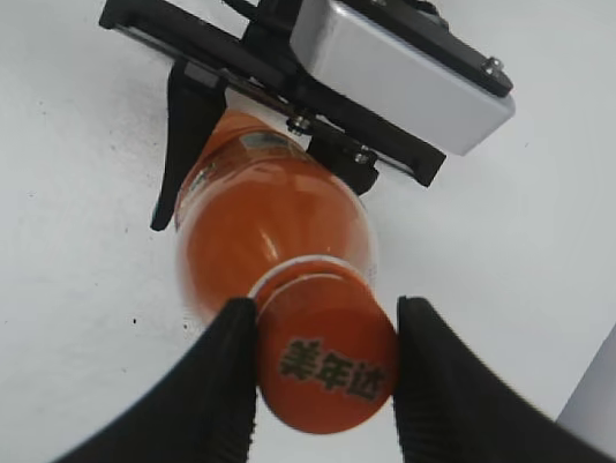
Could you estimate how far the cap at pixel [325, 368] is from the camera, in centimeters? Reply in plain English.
From the lens, the cap at pixel [325, 368] is about 11.0 cm away.
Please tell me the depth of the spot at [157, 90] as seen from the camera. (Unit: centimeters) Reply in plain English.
The spot at [157, 90] appears at a camera distance of 32.2 cm.
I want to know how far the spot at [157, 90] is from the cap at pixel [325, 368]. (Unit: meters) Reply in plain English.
The 3D distance between the spot at [157, 90] and the cap at pixel [325, 368] comes to 0.253 m.
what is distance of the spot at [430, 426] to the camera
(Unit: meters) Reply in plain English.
From the viewpoint of this photo, the spot at [430, 426] is 0.086 m away.
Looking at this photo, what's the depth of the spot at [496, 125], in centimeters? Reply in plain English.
The spot at [496, 125] lies at roughly 20.3 cm from the camera.
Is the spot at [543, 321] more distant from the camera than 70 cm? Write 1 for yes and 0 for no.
0
